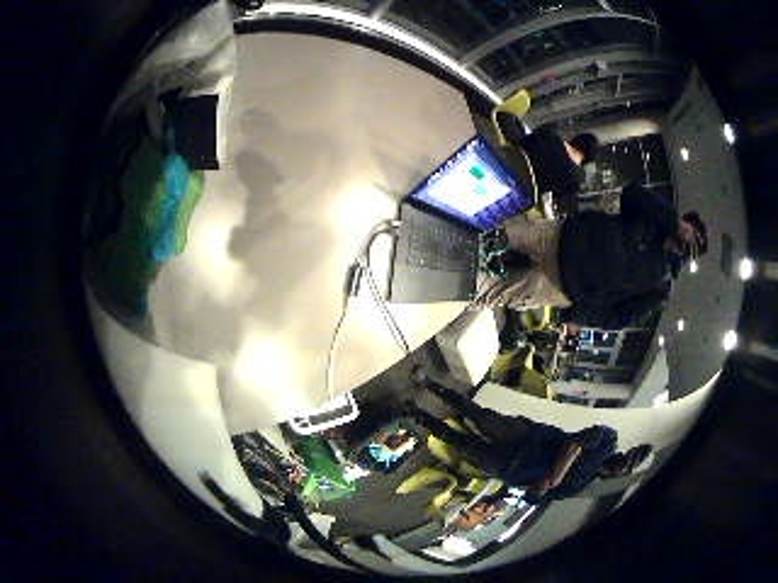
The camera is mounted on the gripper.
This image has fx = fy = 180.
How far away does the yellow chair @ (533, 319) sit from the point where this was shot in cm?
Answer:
250.0 cm
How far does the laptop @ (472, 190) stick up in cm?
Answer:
21.1 cm
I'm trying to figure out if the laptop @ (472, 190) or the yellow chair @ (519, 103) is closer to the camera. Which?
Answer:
the laptop
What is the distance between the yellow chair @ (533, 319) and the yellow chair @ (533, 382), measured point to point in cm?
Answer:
114.4 cm
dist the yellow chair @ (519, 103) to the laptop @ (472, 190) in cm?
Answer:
190.5 cm
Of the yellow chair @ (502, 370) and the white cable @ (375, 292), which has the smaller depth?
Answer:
the white cable
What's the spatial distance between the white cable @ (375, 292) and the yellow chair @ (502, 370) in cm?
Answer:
264.2 cm
